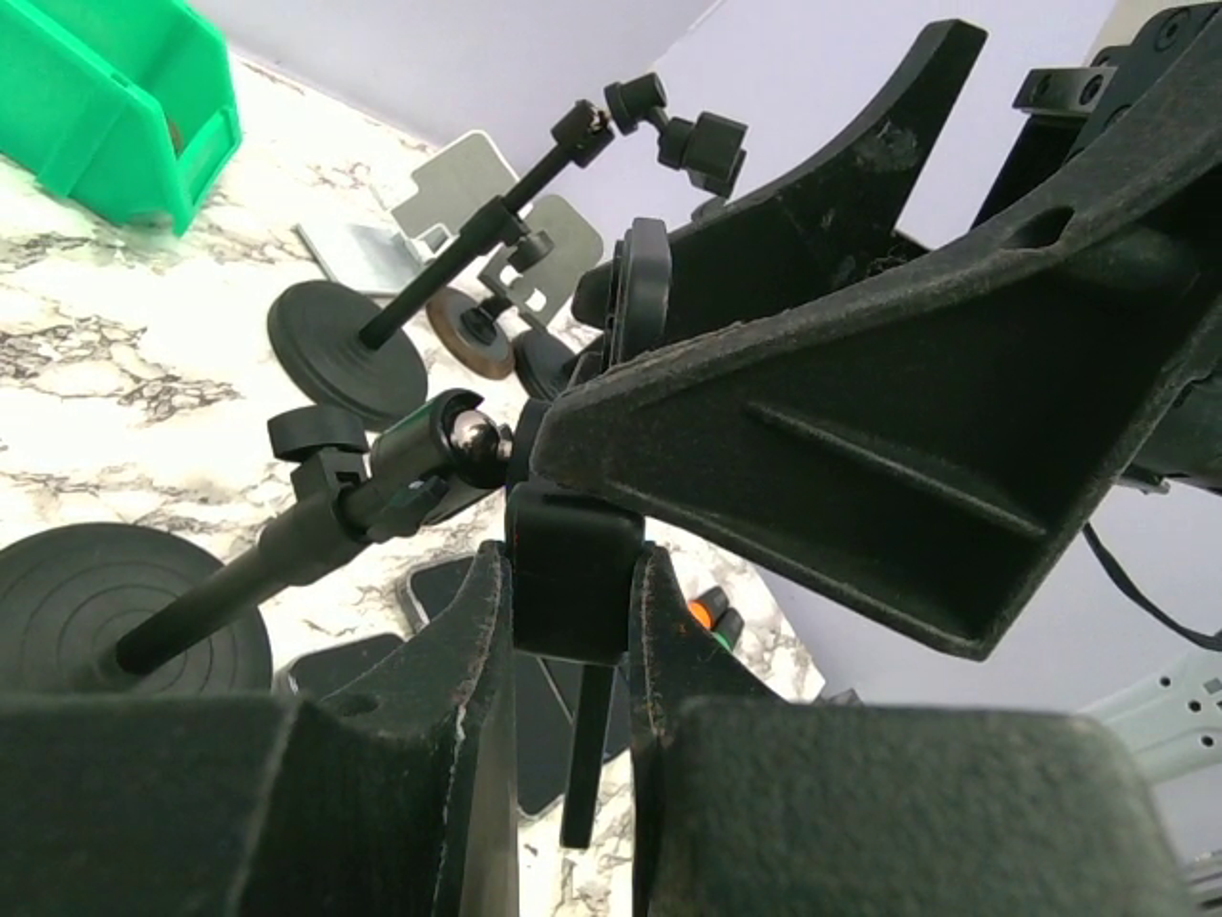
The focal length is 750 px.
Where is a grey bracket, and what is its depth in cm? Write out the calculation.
Location: (541, 291)
Edges: (510, 301), (579, 217)
Span in pixels = √((579 − 510)² + (301 − 217)²) = 109 px
Physical span ≈ 8.9 cm
Distance = focal length × physical span / span in pixels = 750 × 8.9 / 109 = 61.2 cm
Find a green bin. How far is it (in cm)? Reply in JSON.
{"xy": [117, 86], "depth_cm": 34.1}
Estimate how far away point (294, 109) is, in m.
0.616
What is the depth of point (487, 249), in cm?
44.3
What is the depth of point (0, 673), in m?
0.240
